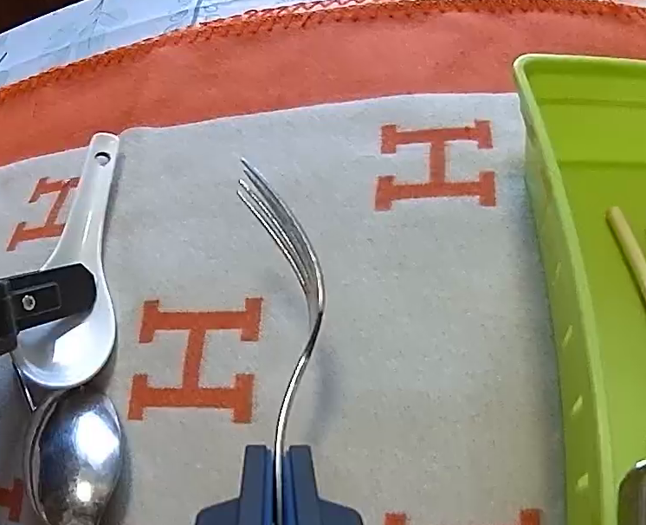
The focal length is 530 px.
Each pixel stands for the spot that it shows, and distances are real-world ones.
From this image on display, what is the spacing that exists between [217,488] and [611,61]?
0.19m

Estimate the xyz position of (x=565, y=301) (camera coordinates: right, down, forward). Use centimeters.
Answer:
(6.8, 0.9, 13.6)

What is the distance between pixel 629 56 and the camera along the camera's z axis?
0.22 metres

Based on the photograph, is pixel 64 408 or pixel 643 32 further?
pixel 643 32

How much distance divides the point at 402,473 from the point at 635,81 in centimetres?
15.4

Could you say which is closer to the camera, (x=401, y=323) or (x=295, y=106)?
(x=401, y=323)

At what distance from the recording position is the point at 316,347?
0.555 feet

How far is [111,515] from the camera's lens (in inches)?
5.83

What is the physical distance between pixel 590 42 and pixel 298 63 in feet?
0.49

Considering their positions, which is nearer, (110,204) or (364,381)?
(364,381)

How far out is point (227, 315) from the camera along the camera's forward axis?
0.595 feet

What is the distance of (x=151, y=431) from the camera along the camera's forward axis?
16.3 centimetres

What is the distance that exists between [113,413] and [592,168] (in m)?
0.20

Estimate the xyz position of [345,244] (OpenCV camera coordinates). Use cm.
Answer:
(0.8, -0.6, 18.8)

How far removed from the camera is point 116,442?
0.16 m

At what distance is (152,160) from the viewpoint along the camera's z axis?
0.23 metres

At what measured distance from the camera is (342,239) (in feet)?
0.62

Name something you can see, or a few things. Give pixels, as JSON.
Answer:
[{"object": "fork", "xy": [318, 293]}]
